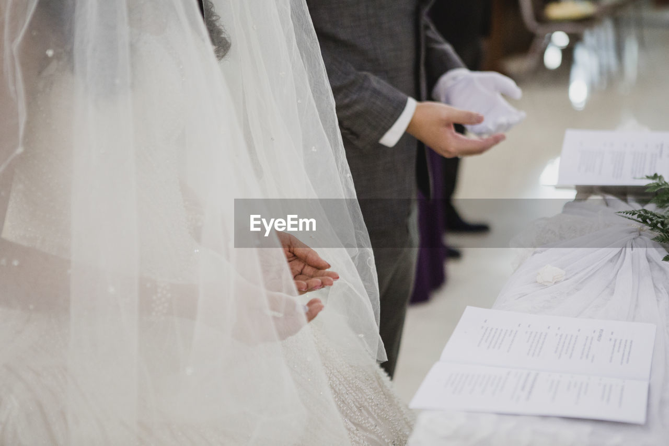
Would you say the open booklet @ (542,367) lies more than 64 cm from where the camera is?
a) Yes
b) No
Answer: a
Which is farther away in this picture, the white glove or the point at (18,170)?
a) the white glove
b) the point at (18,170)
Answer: a
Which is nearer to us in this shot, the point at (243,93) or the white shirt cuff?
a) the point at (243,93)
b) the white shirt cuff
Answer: a
